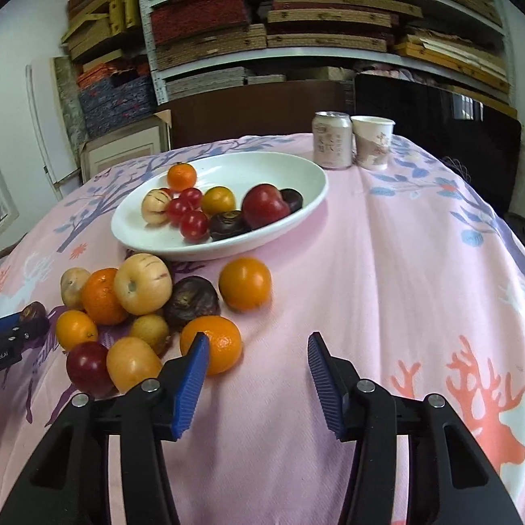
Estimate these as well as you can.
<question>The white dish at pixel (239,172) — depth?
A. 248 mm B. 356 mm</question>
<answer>B. 356 mm</answer>
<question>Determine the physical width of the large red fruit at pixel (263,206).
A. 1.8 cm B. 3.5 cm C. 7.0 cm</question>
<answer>B. 3.5 cm</answer>
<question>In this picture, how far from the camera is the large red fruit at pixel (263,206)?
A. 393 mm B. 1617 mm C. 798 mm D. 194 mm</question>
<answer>D. 194 mm</answer>
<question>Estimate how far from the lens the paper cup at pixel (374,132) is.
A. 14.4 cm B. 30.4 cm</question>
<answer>B. 30.4 cm</answer>
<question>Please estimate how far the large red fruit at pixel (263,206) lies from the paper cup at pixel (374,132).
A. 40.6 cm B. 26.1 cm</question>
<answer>B. 26.1 cm</answer>
